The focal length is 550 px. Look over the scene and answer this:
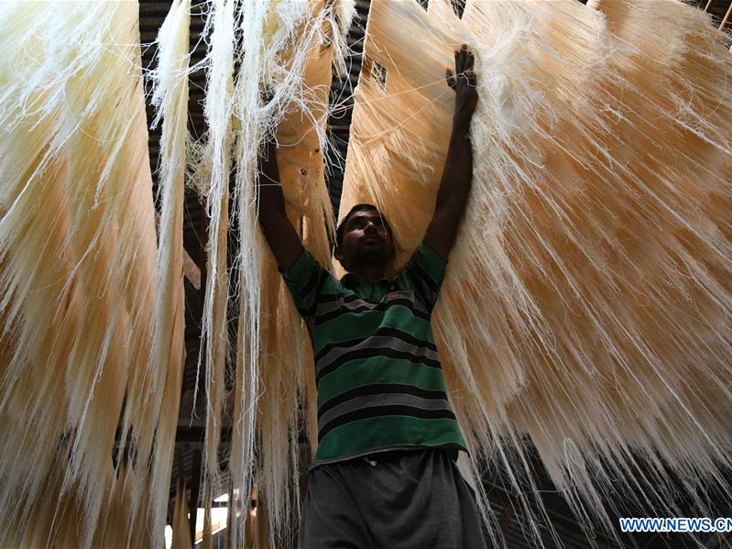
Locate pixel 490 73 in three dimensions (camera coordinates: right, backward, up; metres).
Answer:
(0.24, -1.07, 0.39)

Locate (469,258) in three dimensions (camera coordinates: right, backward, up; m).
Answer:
(0.21, -1.13, 0.03)

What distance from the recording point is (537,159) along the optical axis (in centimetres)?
104

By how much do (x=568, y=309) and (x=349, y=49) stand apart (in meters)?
0.71

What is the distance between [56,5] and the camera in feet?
2.97

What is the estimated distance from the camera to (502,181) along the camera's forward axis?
1067 mm

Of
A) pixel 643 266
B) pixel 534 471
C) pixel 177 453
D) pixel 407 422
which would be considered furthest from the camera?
pixel 177 453

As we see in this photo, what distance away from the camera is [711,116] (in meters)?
1.05

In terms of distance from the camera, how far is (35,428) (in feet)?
3.11

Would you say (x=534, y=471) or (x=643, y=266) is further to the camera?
(x=534, y=471)

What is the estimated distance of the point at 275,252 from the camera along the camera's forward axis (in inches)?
42.0

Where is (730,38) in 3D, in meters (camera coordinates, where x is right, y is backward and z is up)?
(0.69, -1.06, 0.45)

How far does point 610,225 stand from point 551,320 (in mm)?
223

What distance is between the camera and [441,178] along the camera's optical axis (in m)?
1.18

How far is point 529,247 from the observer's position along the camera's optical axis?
3.60 feet

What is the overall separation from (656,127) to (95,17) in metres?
1.03

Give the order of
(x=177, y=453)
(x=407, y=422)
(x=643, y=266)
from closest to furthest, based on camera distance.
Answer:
(x=407, y=422) → (x=643, y=266) → (x=177, y=453)

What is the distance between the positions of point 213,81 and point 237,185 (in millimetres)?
182

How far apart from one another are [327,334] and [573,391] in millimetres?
550

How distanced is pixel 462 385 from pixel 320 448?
15.5 inches

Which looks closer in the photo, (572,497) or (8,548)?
(8,548)

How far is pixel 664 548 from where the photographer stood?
11.8 feet

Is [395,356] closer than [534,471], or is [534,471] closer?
[395,356]
